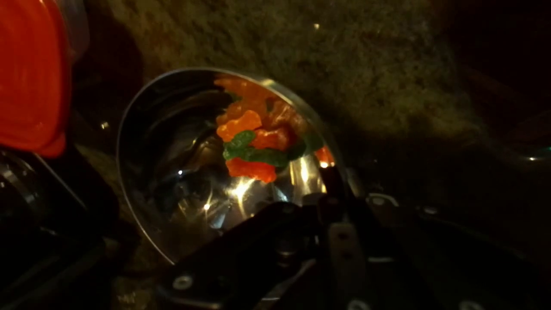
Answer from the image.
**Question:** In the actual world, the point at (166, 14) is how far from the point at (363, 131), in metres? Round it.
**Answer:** 0.22

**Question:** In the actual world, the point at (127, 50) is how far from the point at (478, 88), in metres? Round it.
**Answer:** 0.33

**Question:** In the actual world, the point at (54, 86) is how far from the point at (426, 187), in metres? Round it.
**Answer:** 0.34

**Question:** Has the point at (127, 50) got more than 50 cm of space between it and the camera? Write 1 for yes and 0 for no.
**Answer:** 0

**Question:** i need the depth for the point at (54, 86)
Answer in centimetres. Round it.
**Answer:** 25

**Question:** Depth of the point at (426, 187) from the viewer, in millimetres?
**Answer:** 312

